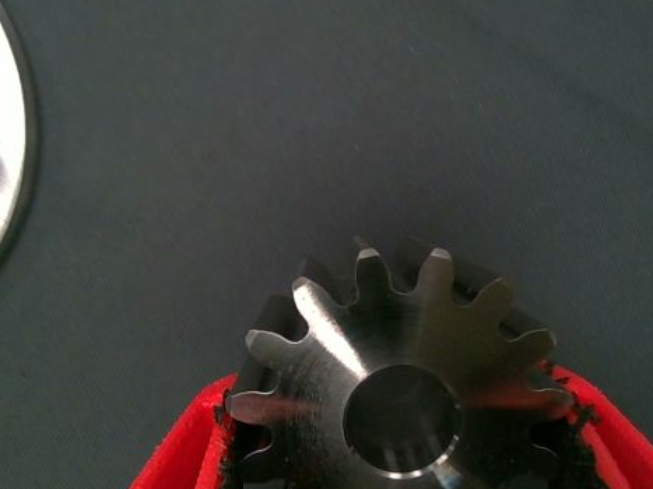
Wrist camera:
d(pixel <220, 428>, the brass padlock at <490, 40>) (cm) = not in frame
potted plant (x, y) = no potted plant visible
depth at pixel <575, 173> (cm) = 15.6
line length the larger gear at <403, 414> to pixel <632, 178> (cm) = 12.3
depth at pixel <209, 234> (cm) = 15.5
